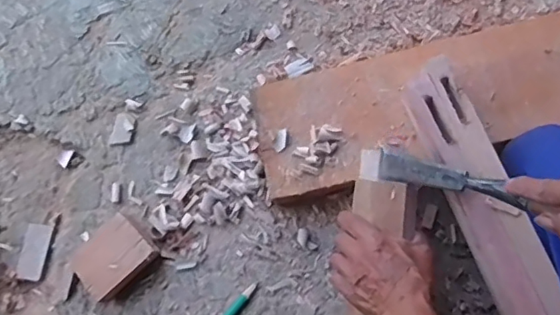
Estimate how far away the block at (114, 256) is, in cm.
68.6
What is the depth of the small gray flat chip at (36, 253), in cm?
72.1
